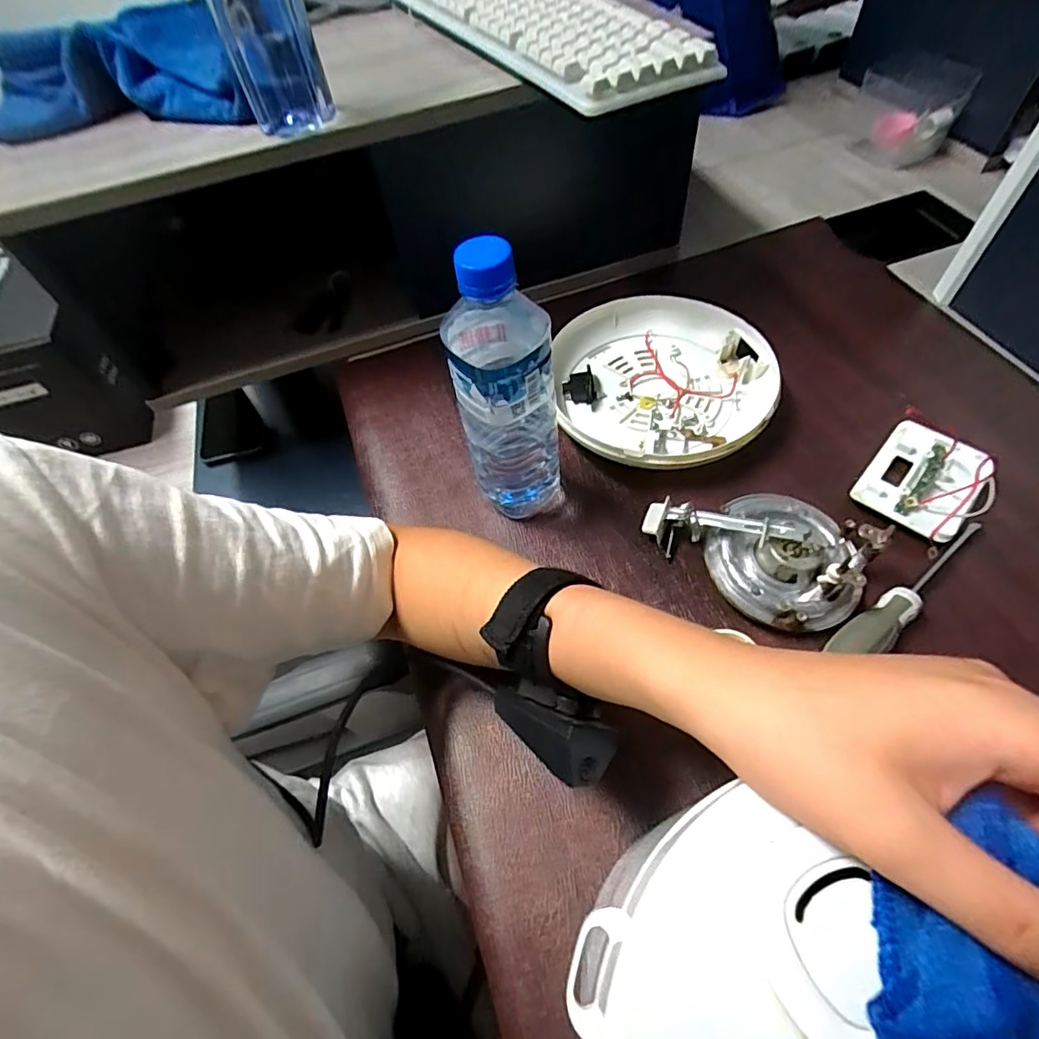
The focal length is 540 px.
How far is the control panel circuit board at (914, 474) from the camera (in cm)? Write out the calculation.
Edges: (875, 454), (986, 512)
Real size ≈ 9.8 cm
Apparent size = √((986 - 875)² + (512 - 454)²) = 125 px
Distance = focal length · real size / apparent size = 540 · 9.8 / 125 = 42.3 cm
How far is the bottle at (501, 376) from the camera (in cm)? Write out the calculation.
Edges: (492, 234), (510, 519)
Real size ≈ 20.1 cm
Apparent size = √((510 - 492)² + (519 - 234)²) = 286 px
Distance = focal length · real size / apparent size = 540 · 20.1 / 286 = 38.0 cm
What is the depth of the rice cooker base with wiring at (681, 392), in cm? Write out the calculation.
Edges: (554, 377), (781, 377)
Real size ≈ 20.8 cm
Apparent size = 781 - 554 = 227 px
Distance = focal length · real size / apparent size = 540 · 20.8 / 227 = 49.5 cm
